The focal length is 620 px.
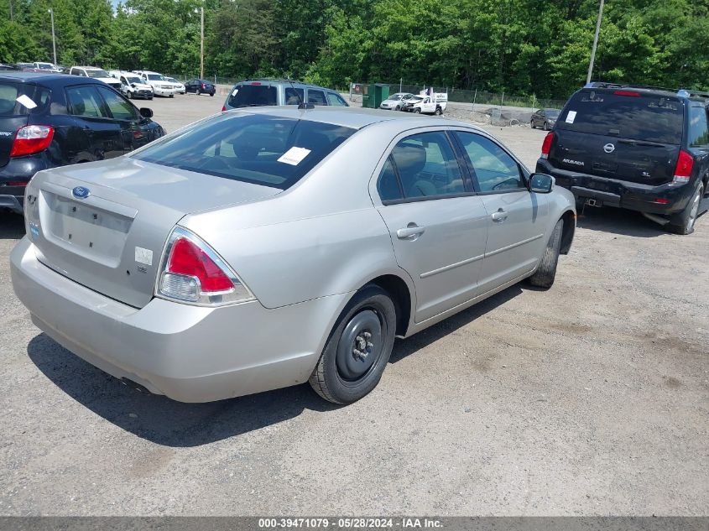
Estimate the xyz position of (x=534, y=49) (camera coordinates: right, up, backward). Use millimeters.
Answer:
(14893, 17872, -51219)

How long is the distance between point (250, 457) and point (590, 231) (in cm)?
733

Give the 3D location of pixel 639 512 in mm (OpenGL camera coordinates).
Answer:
(1372, -1191, -2984)

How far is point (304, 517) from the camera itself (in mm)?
2766

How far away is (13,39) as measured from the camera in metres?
79.6

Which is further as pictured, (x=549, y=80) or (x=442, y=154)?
(x=549, y=80)

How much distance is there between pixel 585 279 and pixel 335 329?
168 inches

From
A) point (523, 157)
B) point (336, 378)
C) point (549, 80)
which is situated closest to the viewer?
point (336, 378)

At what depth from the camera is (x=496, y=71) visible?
186 ft

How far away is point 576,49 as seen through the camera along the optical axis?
4784 centimetres

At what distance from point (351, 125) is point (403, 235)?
789mm

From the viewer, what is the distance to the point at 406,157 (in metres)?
4.01

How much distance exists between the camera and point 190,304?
2.82 meters

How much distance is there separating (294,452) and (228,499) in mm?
489

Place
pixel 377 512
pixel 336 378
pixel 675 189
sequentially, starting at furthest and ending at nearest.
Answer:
pixel 675 189 → pixel 336 378 → pixel 377 512

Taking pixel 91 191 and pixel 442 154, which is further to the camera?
pixel 442 154

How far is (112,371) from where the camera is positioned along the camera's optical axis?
10.1ft

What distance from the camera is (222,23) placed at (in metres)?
77.4

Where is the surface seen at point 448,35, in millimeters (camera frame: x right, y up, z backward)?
(8681, 21238, -57312)

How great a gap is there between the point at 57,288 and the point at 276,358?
4.04ft

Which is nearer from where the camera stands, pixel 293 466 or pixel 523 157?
pixel 293 466

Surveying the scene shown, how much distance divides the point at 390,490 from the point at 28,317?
3.18 meters

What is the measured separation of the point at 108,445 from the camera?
3.18 metres
